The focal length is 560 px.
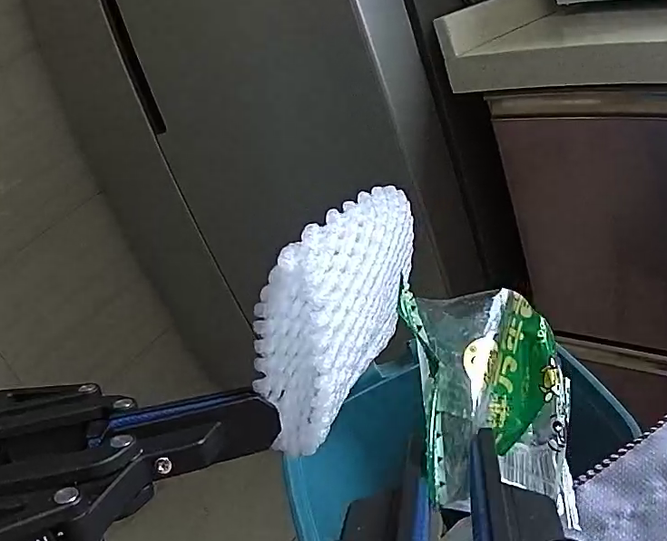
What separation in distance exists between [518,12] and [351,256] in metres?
0.59

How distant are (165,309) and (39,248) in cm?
38.5

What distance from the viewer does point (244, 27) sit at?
2.002ft

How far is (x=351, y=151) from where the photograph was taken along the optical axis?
2.004 ft

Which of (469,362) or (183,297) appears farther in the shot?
(183,297)

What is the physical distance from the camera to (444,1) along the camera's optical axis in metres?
0.57

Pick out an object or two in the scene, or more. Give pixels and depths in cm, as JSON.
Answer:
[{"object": "green wrapper", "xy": [496, 386], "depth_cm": 13.0}]

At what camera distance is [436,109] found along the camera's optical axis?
591mm

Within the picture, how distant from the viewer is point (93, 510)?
0.12 meters

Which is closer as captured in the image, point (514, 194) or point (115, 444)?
point (115, 444)

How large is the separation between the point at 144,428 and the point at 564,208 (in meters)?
0.53

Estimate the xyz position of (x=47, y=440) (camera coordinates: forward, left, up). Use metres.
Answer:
(0.170, 0.103, -0.056)

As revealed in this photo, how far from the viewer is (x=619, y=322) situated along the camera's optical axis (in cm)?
59.9

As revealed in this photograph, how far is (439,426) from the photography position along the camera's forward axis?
12.5cm

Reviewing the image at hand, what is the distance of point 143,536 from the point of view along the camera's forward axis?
1344 mm

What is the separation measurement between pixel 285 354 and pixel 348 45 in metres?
0.44

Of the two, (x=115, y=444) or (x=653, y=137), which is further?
(x=653, y=137)

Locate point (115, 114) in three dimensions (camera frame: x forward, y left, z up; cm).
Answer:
(97.9, 42.4, 29.6)
